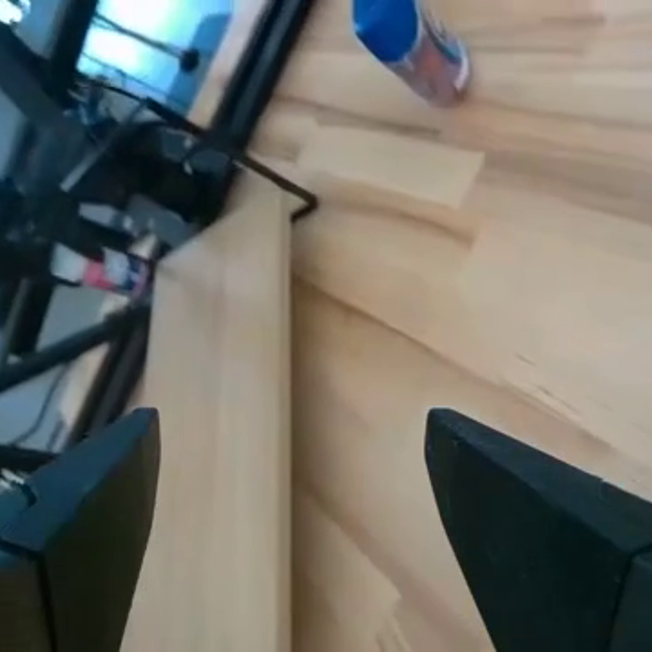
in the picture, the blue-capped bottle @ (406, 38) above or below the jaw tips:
Above
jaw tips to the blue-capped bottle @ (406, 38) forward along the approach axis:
33.4 cm
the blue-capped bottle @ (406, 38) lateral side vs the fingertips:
Right
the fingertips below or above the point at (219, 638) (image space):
Above
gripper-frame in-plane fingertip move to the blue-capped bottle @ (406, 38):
9.6 cm to the right; 10.0 cm up
